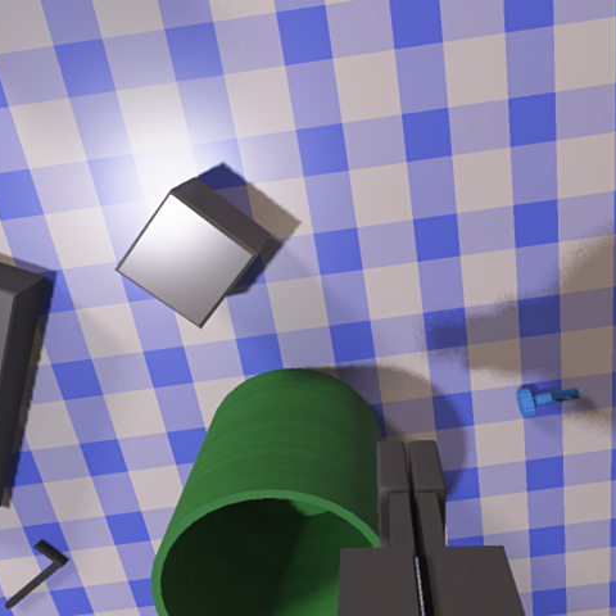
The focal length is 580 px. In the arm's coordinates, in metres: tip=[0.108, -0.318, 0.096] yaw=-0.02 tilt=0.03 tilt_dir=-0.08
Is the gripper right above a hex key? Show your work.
Hex key: at (42, 575)
Spot straight below the gripper: (386, 349)
Offset right in the picture ≈ -0.167 m
Offset up in the picture ≈ -0.111 m
Picture right, in the arm's axes = (cos(yaw), sin(yaw)) = (cos(-0.02), sin(-0.02)) = (1.000, -0.020)
Picture up, in the arm's axes = (-sin(yaw), cos(yaw)) = (0.020, 1.000)
Move = offset right × picture right + offset up × picture up = -0.167 × (1.000, -0.020) + (-0.111) × (0.020, 1.000) = (-0.169, -0.108) m
New position = tip + move = (0.108, -0.318) + (-0.169, -0.108) = (-0.061, -0.426) m
Length of the move = √((-0.169)² + (-0.108)²) = 0.201 m
Lined up (within 0.02 m)? 0.201 ≥ 0.02, so no
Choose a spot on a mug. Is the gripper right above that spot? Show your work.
Mug: at (272, 539)
Spot straight below the gripper: (386, 349)
Offset right in the picture ≈ -0.052 m
Offset up in the picture ≈ -0.080 m
Picture right, in the arm's axes = (cos(yaw), sin(yaw)) = (cos(-0.02), sin(-0.02)) = (1.000, -0.020)
Picture up, in the arm's axes = (-sin(yaw), cos(yaw)) = (0.020, 1.000)
Move = offset right × picture right + offset up × picture up = -0.052 × (1.000, -0.020) + (-0.080) × (0.020, 1.000) = (-0.054, -0.079) m
New position = tip + move = (0.108, -0.318) + (-0.054, -0.079) = (0.054, -0.397) m
Length of the move = √((-0.054)² + (-0.079)²) = 0.096 m
Lined up (within 0.02 m)? 0.096 ≥ 0.02, so no
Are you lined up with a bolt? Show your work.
Bolt: at (542, 399)
Spot straight below the gripper: (386, 349)
Offset right in the picture ≈ 0.065 m
Offset up in the picture ≈ -0.023 m
Picture right, in the arm's axes = (cos(yaw), sin(yaw)) = (cos(-0.02), sin(-0.02)) = (1.000, -0.020)
Picture up, in the arm's axes = (-sin(yaw), cos(yaw)) = (0.020, 1.000)
Move = offset right × picture right + offset up × picture up = 0.065 × (1.000, -0.020) + (-0.023) × (0.020, 1.000) = (0.065, -0.024) m
New position = tip + move = (0.108, -0.318) + (0.065, -0.024) = (0.173, -0.342) m
Length of the move = √(0.065² + (-0.024)²) = 0.069 m
Lined up (within 0.02 m)? 0.069 ≥ 0.02, so no
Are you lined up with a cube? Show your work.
Cube: at (193, 250)
Spot straight below the gripper: (386, 349)
Offset right in the picture ≈ -0.067 m
Offset up in the picture ≈ 0.054 m
Picture right, in the arm's axes = (cos(yaw), sin(yaw)) = (cos(-0.02), sin(-0.02)) = (1.000, -0.020)
Picture up, in the arm's axes = (-sin(yaw), cos(yaw)) = (0.020, 1.000)
Move = offset right × picture right + offset up × picture up = -0.067 × (1.000, -0.020) + 0.054 × (0.020, 1.000) = (-0.066, 0.055) m
New position = tip + move = (0.108, -0.318) + (-0.066, 0.055) = (0.042, -0.263) m
Length of the move = √((-0.066)² + 0.055²) = 0.086 m
Lined up (within 0.02 m)? 0.086 ≥ 0.02, so no
